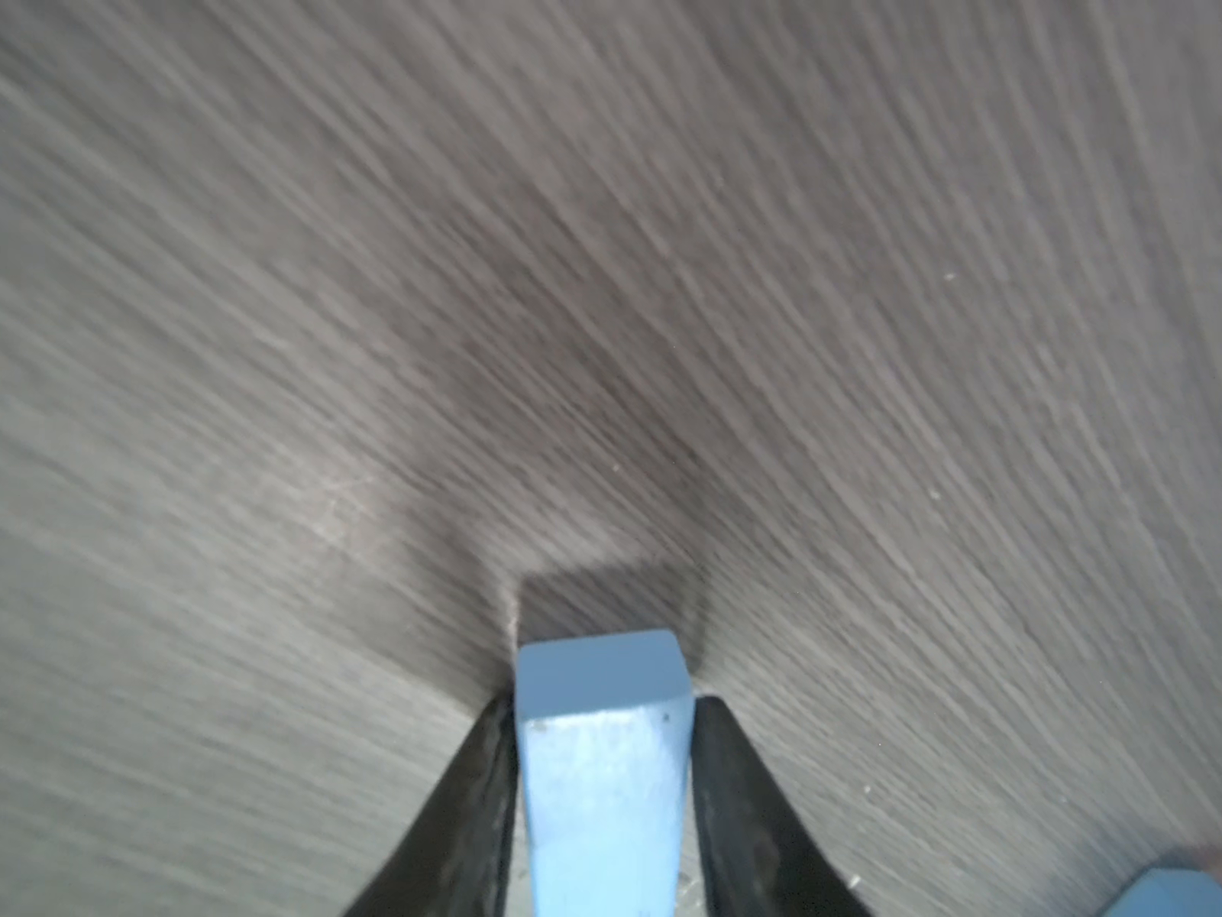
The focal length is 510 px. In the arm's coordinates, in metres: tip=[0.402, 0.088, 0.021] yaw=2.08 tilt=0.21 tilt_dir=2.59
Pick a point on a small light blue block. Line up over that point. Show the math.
Small light blue block: pixel (606, 698)
Where the gripper would land: (595, 731)
Offset right in the image ≈ 0.000 m
Offset up in the image ≈ 0.018 m
Image right, in the arm's axes = (cos(yaw), sin(yaw)) = (cos(2.08), sin(2.08)) = (-0.487, 0.873)
Image up, in the arm's axes = (-sin(yaw), cos(yaw)) = (-0.873, -0.487)
Move = offset right * image right + offset up * image up = 0.000 * (-0.487, 0.873) + 0.018 * (-0.873, -0.487) = (-0.016, -0.009) m
Goal = tip + move = (0.402, 0.088) + (-0.016, -0.009) = (0.386, 0.079) m
Length of the move = sqrt((-0.016)^2 + (-0.009)^2) = 0.018 m
Lined up to begin with (within 0.02 m)? 0.018 < 0.02, so yes
